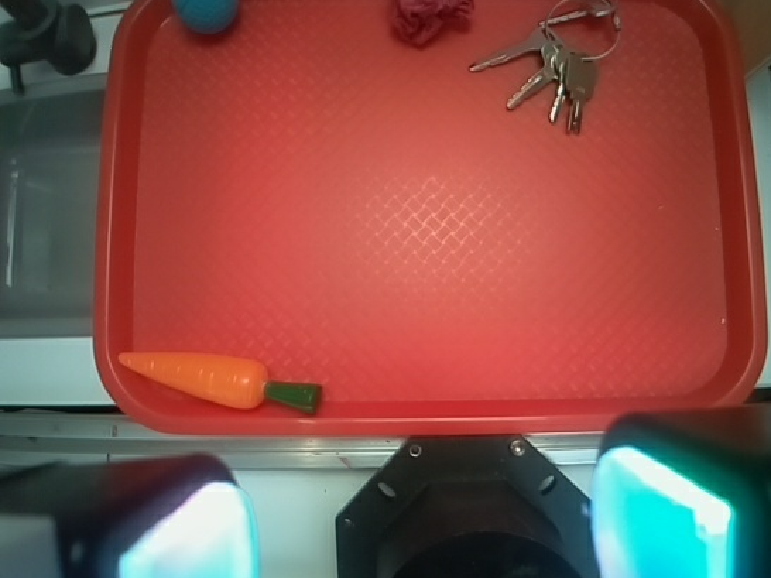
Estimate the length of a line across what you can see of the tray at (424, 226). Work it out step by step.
Physical span ≈ 41.9 cm
Opposite edges: (99, 203), (756, 203)
Span in pixels = 756 − 99 = 657 px
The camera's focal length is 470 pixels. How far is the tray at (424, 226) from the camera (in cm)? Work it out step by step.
Depth = focal length × physical span ÷ span in pixels = 470 × 41.9 ÷ 657 = 30.0 cm
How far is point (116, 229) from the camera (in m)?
0.287
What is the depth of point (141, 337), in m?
0.293
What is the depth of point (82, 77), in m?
0.312
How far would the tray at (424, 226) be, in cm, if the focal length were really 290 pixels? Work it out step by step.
Depth = focal length × physical span ÷ span in pixels = 290 × 41.9 ÷ 657 = 18.5 cm
